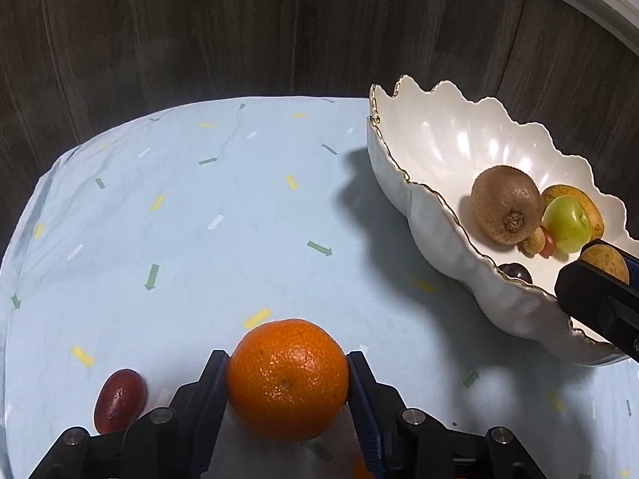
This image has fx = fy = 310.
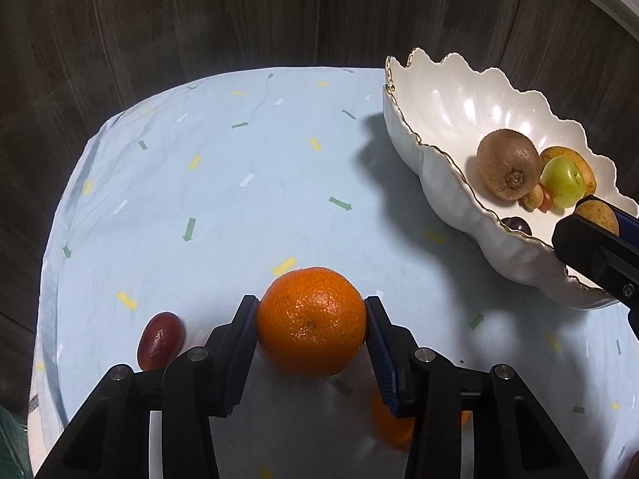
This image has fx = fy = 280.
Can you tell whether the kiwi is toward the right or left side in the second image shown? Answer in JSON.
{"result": "right"}
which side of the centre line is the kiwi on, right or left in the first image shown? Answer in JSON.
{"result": "right"}
